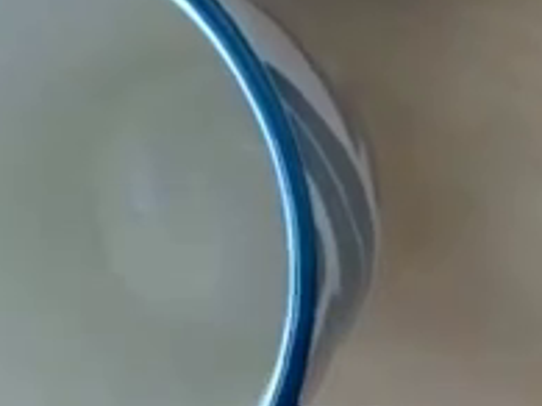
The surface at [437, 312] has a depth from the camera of 19.8cm.
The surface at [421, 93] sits 19.6cm from the camera.
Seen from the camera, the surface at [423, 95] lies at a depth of 19.6cm.
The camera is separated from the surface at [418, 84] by 19.6cm.
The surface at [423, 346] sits 19.9cm from the camera.
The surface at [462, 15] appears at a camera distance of 19.3cm.
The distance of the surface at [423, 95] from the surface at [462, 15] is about 1.8cm.
